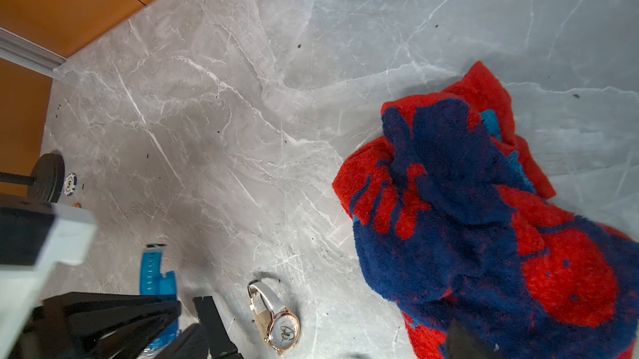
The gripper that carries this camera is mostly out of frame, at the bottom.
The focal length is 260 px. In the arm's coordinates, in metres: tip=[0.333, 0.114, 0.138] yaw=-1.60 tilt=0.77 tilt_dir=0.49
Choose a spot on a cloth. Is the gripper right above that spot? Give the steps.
Cloth: at (470, 251)
Going straight down, the gripper lands at: (384, 298)
Offset right in the picture ~ 0.052 m
Offset up in the picture ~ 0.029 m
Picture right, in the arm's axes = (cos(yaw), sin(yaw)) = (cos(-1.60), sin(-1.60)) = (-0.029, -1.000)
Picture up, in the arm's axes = (-sin(yaw), cos(yaw)) = (1.000, -0.029)
Move = offset right * picture right + offset up * picture up = 0.052 * (-0.029, -1.000) + 0.029 * (1.000, -0.029) = (0.027, -0.053) m
Goal = tip + move = (0.333, 0.114) + (0.027, -0.053) = (0.360, 0.061) m
Distance to move = sqrt(0.027**2 + (-0.053)**2) = 0.059 m
Lined up (within 0.02 m)? 0.059 >= 0.02, so no
